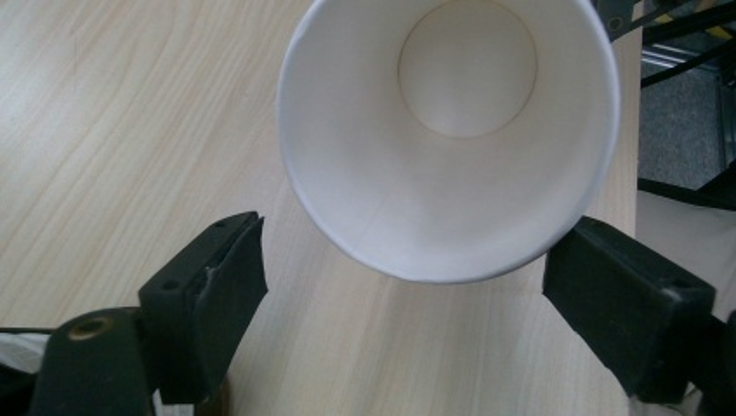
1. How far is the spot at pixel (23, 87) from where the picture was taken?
10.2 inches
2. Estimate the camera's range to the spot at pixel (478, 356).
8.5 inches
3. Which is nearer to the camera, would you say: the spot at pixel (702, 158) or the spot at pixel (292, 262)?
The spot at pixel (292, 262)
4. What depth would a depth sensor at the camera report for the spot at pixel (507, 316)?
8.8 inches
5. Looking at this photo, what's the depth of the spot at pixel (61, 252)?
8.8 inches
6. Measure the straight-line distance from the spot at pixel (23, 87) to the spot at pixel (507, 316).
14.1 inches
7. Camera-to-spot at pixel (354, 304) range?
8.7 inches
